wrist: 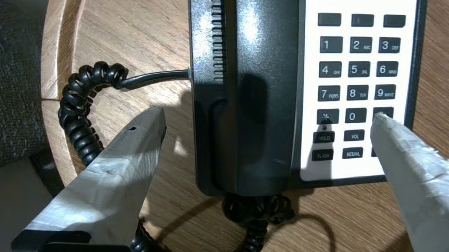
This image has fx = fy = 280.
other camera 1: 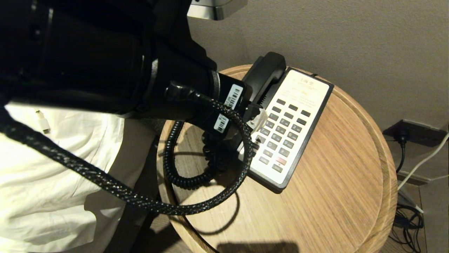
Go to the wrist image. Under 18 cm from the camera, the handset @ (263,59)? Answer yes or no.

Yes

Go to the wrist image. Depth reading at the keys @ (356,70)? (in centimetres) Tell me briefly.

The keys @ (356,70) appear at a camera distance of 16.9 cm.

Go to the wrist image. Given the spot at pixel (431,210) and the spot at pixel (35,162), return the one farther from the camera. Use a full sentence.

Comparing the spot at pixel (431,210) with the spot at pixel (35,162), the object at greater depth is the spot at pixel (35,162).

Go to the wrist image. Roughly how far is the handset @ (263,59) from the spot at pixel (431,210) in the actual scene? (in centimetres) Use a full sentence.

The Euclidean distance from the handset @ (263,59) to the spot at pixel (431,210) measures 9.4 cm.

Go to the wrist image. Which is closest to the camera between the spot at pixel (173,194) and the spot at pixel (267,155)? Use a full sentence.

Weighing the spot at pixel (173,194) against the spot at pixel (267,155) for camera distance, the nearer is the spot at pixel (267,155).

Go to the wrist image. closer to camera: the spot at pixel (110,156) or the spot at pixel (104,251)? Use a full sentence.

Of the spot at pixel (110,156) and the spot at pixel (104,251), the lower depth value goes to the spot at pixel (104,251).

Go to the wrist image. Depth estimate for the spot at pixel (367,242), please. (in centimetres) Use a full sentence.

Along the camera's viewing axis, the spot at pixel (367,242) is 24.1 cm out.

